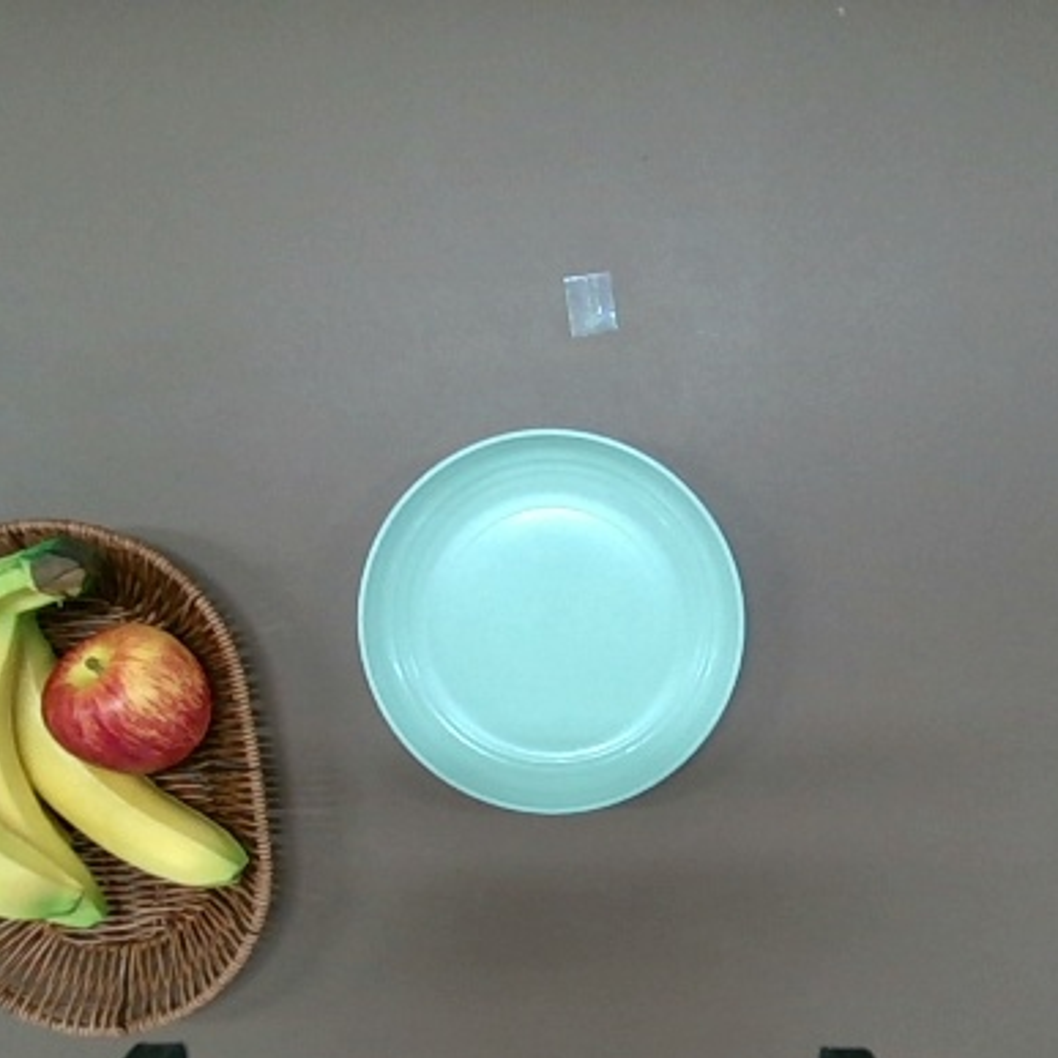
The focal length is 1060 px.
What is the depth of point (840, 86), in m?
0.524
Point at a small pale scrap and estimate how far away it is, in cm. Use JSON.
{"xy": [589, 304], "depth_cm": 54.4}
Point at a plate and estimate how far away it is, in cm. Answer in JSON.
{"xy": [548, 619], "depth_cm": 56.2}
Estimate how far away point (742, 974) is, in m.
0.592
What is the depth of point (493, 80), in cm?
53.0
